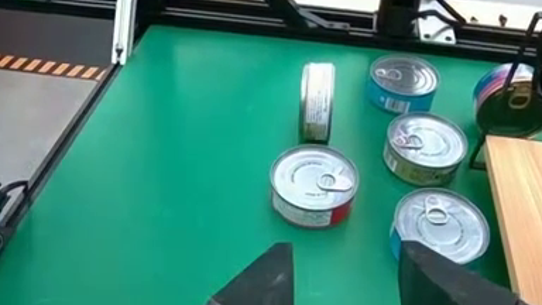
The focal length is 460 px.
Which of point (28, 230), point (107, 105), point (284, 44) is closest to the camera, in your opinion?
point (28, 230)

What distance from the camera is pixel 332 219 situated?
0.43 metres

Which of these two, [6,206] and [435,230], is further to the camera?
[6,206]

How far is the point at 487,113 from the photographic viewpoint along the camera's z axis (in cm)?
53.0

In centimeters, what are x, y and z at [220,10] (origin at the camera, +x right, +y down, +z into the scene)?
(-8.0, -22.9, 77.4)

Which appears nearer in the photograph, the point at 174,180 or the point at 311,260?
the point at 311,260

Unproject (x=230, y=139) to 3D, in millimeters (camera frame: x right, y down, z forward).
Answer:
(-47, -15, 551)

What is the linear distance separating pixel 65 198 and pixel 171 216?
0.11 m

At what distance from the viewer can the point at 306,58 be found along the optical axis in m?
0.68

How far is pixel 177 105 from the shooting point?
1.960ft

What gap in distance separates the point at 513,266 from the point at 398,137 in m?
0.20

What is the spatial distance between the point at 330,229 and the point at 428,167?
0.14 metres

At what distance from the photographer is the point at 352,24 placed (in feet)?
2.51

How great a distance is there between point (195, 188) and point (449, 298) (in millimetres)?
428

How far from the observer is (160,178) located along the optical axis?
1.633 ft

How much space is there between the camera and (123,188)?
0.49 metres

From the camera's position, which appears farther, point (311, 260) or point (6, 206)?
point (6, 206)

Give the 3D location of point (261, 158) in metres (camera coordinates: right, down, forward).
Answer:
(-0.010, 0.008, 0.526)

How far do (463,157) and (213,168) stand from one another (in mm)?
276

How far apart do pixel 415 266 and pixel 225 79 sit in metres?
0.57

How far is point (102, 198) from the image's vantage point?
0.47 metres

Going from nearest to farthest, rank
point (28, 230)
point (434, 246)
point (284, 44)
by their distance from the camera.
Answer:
point (434, 246) → point (28, 230) → point (284, 44)

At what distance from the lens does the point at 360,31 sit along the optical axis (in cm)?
72.4
